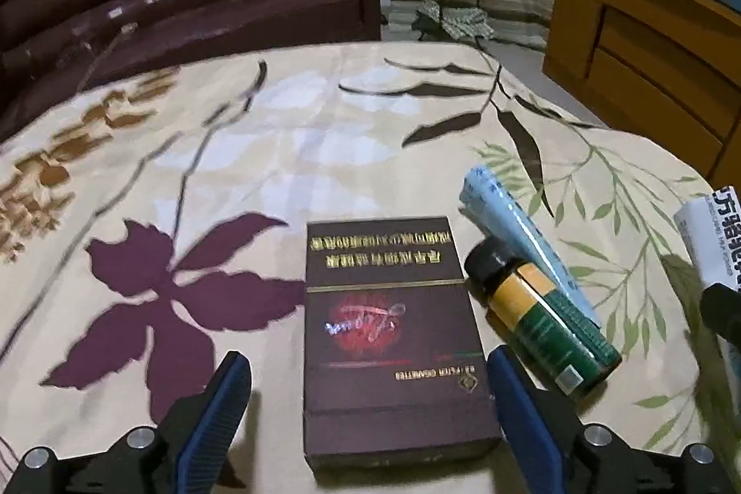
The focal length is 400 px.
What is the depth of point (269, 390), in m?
0.129
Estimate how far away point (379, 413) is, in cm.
9.7
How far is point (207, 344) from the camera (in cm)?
14.0
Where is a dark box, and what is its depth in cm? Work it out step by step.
Position in the image: (394, 371)
Endpoints: (304, 347), (478, 337)
Size in the image = √((478 - 304)² + (347 - 337)²) = 174 px
True size ≈ 4.9 cm
Distance = focal length · true size / size in the image = 400 · 4.9 / 174 = 11.3 cm
